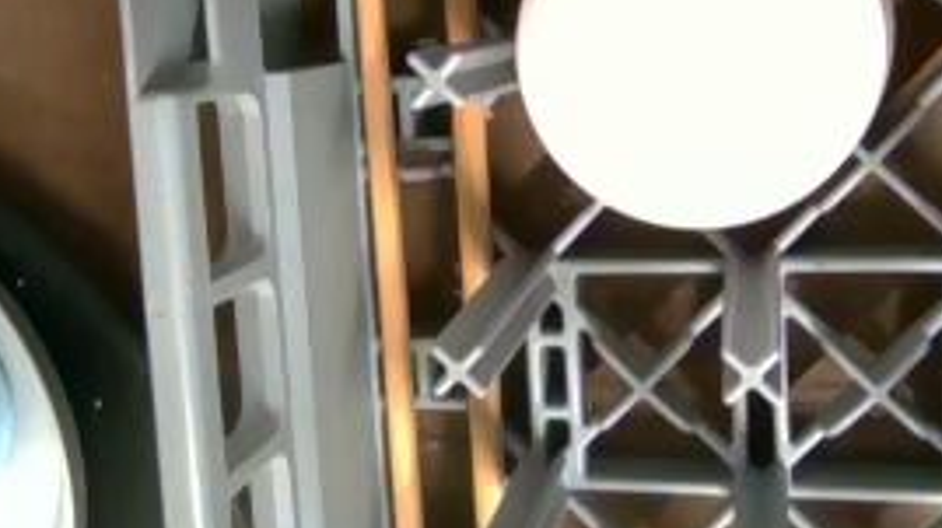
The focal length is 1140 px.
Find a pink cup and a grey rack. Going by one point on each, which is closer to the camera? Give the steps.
Pink cup: pixel (709, 50), depth ~ 17.6 cm
Grey rack: pixel (190, 180), depth ~ 21.6 cm
Comparison: 17.6 < 21.6
Answer: pink cup
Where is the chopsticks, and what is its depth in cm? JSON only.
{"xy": [386, 180], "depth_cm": 28.3}
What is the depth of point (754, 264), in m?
0.263
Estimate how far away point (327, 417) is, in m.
0.269
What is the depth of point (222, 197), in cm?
26.0
